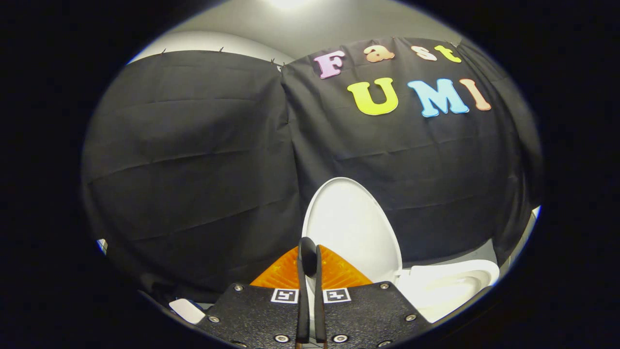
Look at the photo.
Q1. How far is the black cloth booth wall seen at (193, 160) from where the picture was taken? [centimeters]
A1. It's about 58.6 centimetres away.

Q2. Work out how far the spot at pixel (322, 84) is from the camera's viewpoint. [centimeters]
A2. It's about 95.6 centimetres away.

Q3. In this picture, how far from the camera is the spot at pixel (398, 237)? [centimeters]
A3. 86.0 centimetres, roughly.

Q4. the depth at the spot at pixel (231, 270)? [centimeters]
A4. Roughly 61.4 centimetres.

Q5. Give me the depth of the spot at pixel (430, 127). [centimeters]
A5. 69.3 centimetres or so.

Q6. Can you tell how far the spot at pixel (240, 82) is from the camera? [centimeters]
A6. I'd say 78.9 centimetres.

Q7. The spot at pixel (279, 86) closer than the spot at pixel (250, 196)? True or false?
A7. False

